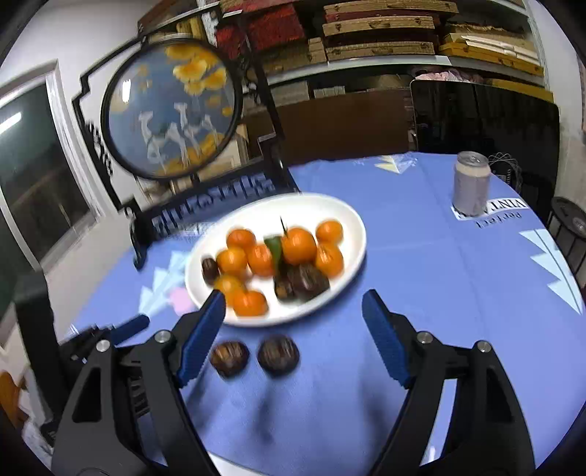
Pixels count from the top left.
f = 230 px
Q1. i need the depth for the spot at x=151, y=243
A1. 46.0 centimetres

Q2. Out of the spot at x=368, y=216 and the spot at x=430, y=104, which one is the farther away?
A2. the spot at x=430, y=104

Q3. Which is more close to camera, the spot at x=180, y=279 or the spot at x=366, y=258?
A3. the spot at x=366, y=258

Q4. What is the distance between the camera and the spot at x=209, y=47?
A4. 29.4 centimetres

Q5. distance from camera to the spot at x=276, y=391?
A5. 17.0 centimetres

